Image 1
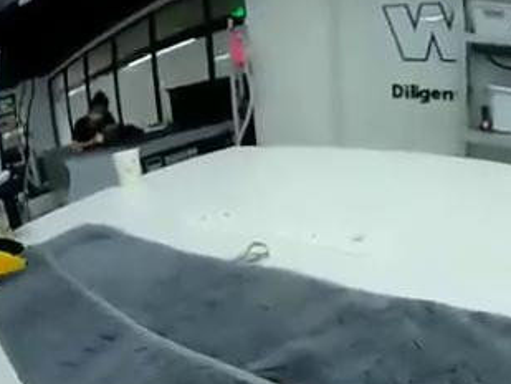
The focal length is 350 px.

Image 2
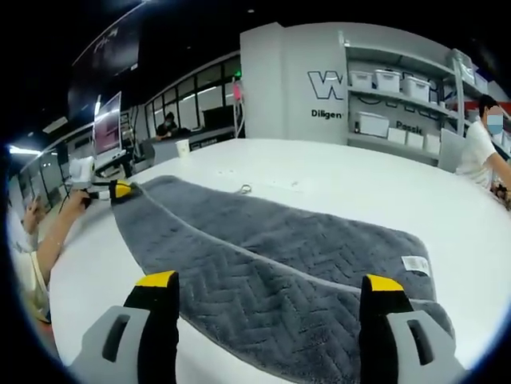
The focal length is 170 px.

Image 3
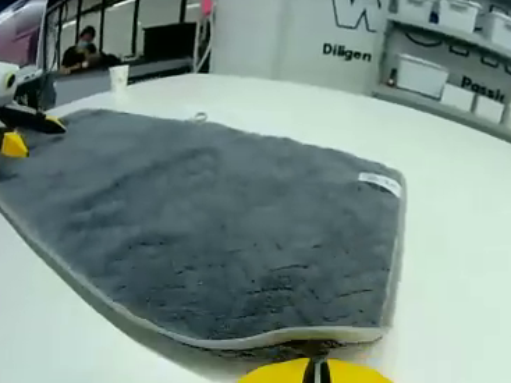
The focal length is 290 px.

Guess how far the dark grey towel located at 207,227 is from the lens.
0.228 m
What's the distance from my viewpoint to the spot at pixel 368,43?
2.271 m
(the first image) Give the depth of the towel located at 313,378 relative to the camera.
0.179 m
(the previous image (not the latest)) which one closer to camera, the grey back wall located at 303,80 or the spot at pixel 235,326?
the spot at pixel 235,326
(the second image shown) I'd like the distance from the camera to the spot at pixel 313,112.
2.224 m
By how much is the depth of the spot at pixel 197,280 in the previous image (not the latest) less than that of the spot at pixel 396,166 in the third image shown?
0.215 m
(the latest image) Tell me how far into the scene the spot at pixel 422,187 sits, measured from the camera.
0.323 m
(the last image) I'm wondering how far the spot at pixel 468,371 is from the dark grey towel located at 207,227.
0.207 m
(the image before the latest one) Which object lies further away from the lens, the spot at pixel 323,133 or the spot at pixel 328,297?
the spot at pixel 323,133
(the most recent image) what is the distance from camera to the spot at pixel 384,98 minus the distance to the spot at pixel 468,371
2.107 m
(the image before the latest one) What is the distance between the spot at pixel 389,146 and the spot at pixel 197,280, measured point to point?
2.455 m
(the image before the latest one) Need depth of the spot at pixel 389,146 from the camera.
1.708 m
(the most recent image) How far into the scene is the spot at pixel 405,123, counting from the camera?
0.655 m
